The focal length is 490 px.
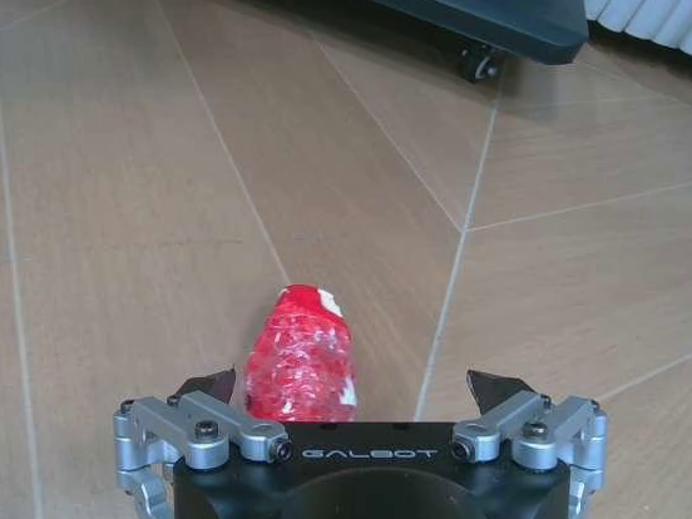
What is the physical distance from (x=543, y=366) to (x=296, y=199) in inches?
7.57

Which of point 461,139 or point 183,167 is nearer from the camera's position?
point 183,167

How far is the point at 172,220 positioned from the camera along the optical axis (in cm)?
30.5

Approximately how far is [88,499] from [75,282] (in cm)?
11.6

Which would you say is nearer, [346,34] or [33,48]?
[33,48]

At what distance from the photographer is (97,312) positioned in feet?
0.83

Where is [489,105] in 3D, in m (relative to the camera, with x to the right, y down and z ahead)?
(0.143, -0.153, 0.496)

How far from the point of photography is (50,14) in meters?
0.42

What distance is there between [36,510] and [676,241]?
481mm

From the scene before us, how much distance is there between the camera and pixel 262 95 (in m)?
0.41

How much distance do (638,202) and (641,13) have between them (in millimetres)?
330

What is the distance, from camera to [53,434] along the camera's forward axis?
20.9 centimetres

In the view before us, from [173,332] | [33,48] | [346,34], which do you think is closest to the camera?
[173,332]

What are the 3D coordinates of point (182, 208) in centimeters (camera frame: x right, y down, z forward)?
(-10.5, -3.3, 31.3)

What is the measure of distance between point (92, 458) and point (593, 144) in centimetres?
50.2

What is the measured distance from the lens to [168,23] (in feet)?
1.48

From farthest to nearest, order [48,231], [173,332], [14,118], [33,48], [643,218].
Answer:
[643,218] → [33,48] → [14,118] → [48,231] → [173,332]

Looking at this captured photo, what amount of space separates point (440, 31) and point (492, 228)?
0.32 meters

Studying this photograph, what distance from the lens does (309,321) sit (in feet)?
0.80

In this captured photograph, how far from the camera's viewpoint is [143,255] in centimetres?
28.3

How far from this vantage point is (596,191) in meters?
0.44

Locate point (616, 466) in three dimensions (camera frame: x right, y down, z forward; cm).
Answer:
(14.7, 11.3, 26.8)
